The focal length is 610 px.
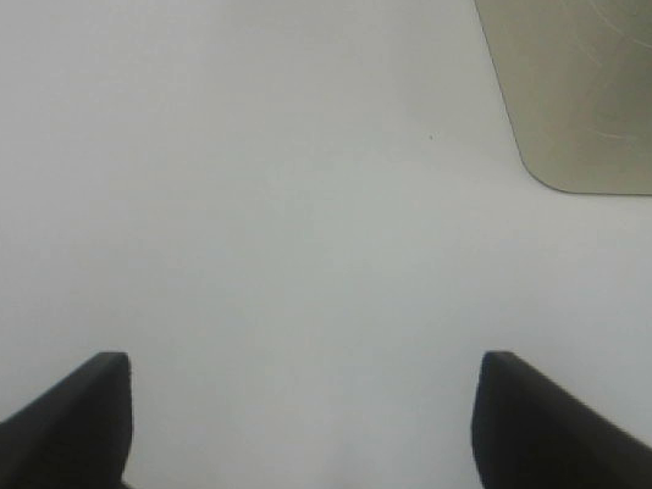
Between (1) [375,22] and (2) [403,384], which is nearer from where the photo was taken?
(2) [403,384]

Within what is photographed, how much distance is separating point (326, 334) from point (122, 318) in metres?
0.118

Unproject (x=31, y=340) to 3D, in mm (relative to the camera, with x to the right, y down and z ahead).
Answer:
(-164, 54, 337)

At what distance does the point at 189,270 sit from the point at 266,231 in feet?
0.182

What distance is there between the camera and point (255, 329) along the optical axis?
1.164ft

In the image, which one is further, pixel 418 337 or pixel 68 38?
pixel 68 38

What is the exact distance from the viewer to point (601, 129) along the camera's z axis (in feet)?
1.222

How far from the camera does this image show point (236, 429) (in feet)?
1.060

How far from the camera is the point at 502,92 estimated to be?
0.482m

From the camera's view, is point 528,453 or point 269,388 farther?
point 269,388

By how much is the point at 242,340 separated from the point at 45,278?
12.3cm

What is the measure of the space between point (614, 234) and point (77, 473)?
1.310 feet

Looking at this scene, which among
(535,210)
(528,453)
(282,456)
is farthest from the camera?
(535,210)

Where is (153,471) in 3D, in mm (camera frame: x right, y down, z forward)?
(-87, 114, 308)

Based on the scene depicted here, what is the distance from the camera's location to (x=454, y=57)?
501 millimetres

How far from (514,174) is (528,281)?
0.087 meters

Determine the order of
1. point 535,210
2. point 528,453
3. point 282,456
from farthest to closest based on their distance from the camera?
point 535,210, point 282,456, point 528,453

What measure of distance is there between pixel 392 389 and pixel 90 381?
0.262 meters

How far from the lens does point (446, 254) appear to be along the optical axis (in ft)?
1.300

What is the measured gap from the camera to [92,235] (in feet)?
1.235

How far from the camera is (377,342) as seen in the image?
358mm

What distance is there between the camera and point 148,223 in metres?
0.386

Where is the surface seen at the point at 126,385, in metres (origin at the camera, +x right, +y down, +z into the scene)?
(-0.037, 0.027, 0.114)
